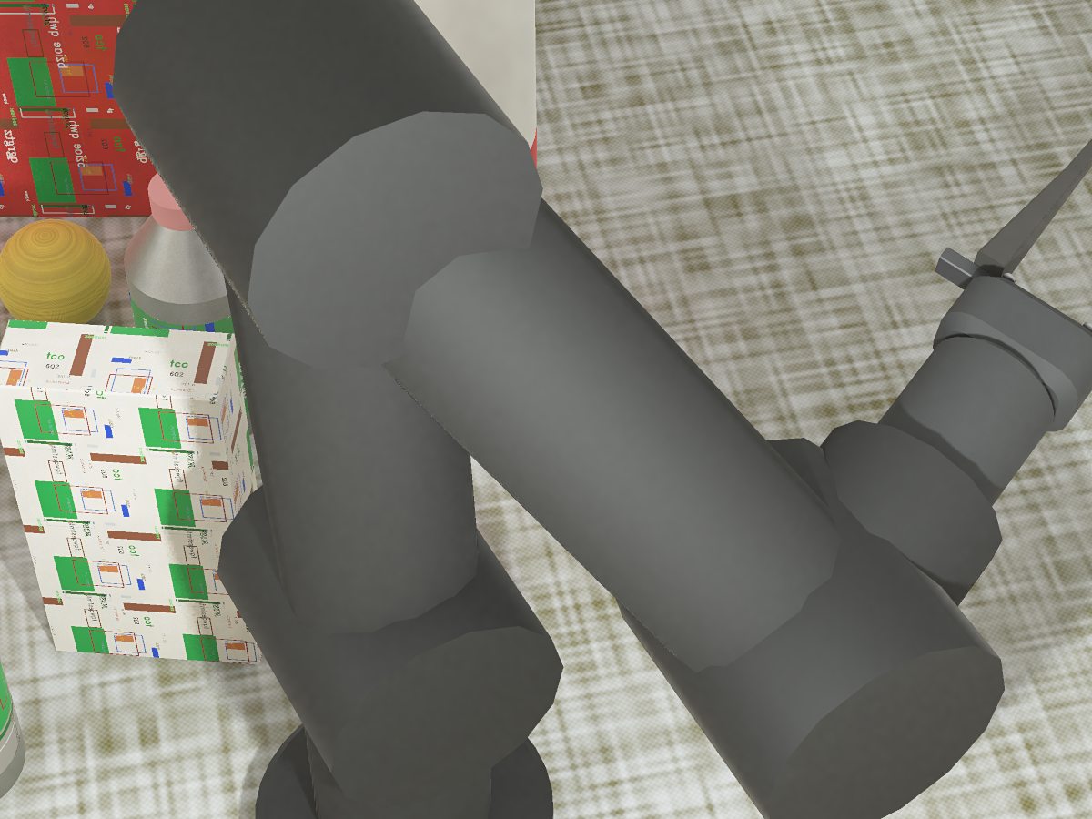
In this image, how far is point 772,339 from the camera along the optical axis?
1.227m

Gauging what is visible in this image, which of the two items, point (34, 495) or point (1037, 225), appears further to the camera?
point (34, 495)

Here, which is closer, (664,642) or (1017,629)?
(664,642)

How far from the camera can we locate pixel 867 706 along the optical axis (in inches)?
30.72

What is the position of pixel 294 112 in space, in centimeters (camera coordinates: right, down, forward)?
(-7.0, -8.2, 67.4)

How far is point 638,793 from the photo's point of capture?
1.049 meters

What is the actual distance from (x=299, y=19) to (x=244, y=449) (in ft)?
1.177

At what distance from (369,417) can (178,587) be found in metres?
0.312

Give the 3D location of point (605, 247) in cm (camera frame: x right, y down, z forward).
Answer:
(3.1, -8.5, 127.2)

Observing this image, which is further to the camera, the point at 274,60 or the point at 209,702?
the point at 209,702

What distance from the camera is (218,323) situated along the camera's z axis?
1.122 m

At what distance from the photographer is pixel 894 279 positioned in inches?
49.41

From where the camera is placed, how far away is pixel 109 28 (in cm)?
119.2

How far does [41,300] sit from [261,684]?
23.9 centimetres

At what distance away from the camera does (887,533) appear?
818 mm

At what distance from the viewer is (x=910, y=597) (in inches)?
31.34

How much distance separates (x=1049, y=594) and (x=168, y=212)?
437mm
